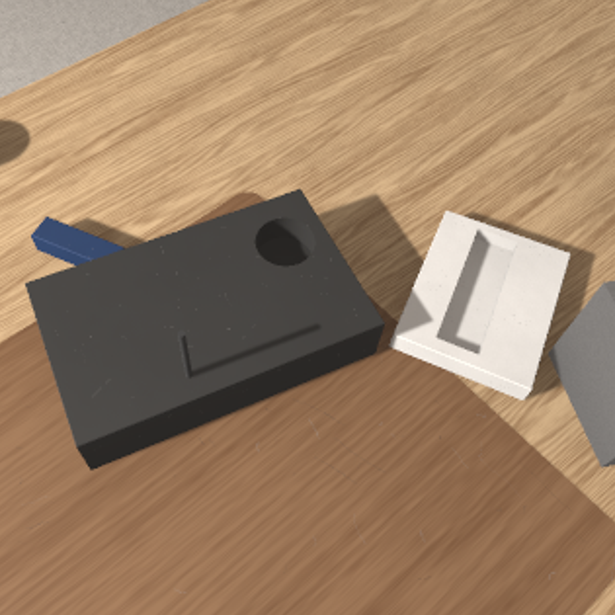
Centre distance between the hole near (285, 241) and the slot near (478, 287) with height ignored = 13 centimeters
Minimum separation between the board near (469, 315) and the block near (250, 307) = 1 centimeter
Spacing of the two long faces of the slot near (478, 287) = 3 centimeters
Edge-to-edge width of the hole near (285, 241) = 4 centimeters
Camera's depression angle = 58 deg
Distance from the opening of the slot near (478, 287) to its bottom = 1 centimeter
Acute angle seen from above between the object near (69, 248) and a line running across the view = 23 deg
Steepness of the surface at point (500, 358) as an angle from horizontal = 0 deg
